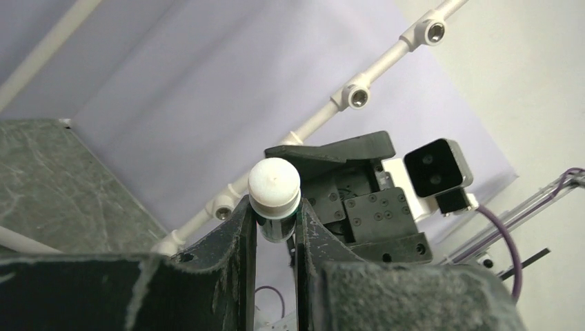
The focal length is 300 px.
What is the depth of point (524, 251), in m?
0.892
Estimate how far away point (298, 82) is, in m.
0.799
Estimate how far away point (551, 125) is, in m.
0.860
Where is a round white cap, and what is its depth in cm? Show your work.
Position in the image: (273, 178)
Edges: (248, 188), (299, 188)
Apparent size = 299 - 248 = 51 px
Real size ~ 1.8 cm
Depth = focal length * real size / apparent size = 300 * 1.8 / 51 = 10.6 cm
